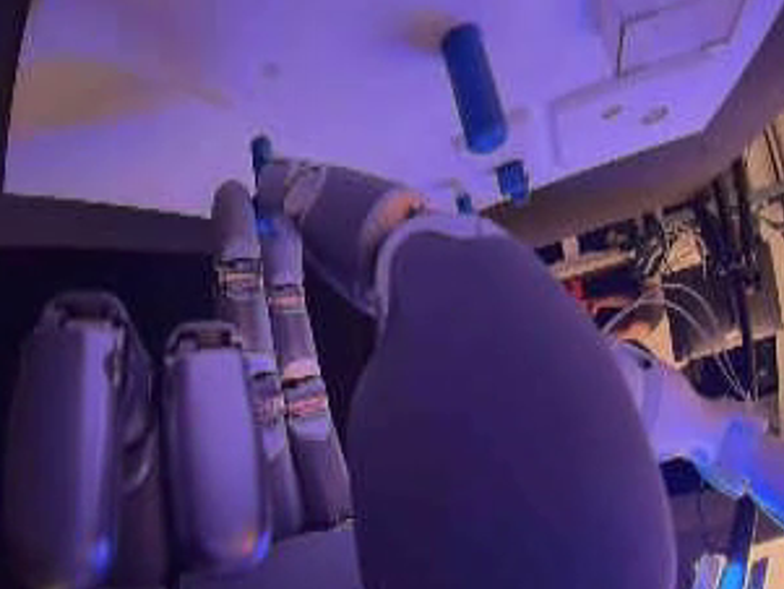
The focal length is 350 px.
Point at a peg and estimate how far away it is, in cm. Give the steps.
Location: (475, 87)
Endpoints: (457, 28), (491, 153)
Size in pixels = sqrt((491 - 457)^2 + (153 - 28)^2) = 130 px
Actual size: about 4.4 cm
Distance = focal length * actual size / size in pixels = 350 * 4.4 / 130 = 11.8 cm
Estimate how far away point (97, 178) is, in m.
0.15
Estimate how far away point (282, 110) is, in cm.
15.3
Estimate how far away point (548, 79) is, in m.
0.16
